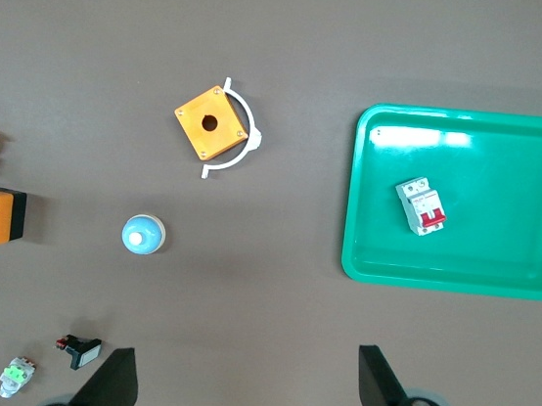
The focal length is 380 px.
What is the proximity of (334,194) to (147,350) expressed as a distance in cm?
40.5

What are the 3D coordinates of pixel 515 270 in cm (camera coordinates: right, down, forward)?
(37.6, 10.4, 57.3)

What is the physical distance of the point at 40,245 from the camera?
24.27 inches

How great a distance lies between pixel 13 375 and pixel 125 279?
0.25 meters

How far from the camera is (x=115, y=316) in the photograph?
2.045 feet

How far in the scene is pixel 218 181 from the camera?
1.927 ft

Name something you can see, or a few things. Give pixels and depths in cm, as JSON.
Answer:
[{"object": "breaker", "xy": [422, 206], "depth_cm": 51.2}, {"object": "tray", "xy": [505, 263], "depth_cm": 57.3}]

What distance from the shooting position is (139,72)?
57.5 cm

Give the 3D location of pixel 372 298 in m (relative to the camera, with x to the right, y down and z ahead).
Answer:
(0.161, 0.152, 0.594)

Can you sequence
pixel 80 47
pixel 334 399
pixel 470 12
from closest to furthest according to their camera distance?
pixel 470 12 < pixel 80 47 < pixel 334 399

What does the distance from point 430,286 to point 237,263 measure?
29.8cm

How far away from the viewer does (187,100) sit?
0.58m

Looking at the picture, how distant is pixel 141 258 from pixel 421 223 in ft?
1.41

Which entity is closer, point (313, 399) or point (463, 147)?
point (463, 147)

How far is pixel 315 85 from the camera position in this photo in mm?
562

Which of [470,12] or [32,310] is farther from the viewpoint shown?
[32,310]

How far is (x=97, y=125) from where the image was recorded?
588mm

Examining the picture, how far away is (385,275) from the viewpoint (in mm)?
563
